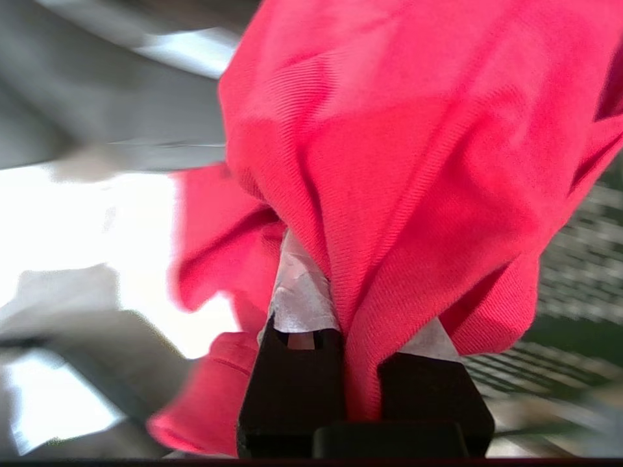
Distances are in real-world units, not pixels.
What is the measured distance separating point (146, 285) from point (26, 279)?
0.184 metres

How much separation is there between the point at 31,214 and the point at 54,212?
36mm

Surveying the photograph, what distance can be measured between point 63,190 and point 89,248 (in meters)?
0.106

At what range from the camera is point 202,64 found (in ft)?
1.261

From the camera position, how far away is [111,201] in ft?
2.161

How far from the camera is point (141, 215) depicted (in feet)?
2.161

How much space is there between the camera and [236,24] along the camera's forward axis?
1.088 ft

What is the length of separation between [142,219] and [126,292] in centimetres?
11.7

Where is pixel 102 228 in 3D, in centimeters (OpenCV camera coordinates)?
(-33.3, -0.8, 65.0)

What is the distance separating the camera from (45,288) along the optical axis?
62.4 cm

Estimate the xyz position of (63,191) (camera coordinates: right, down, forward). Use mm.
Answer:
(-398, -67, 655)

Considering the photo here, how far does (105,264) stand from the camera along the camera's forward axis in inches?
25.19

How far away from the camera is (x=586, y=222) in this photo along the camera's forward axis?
1.361ft

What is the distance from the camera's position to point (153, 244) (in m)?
0.650

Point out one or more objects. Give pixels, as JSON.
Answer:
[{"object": "bunched red knit garment", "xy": [406, 149]}]
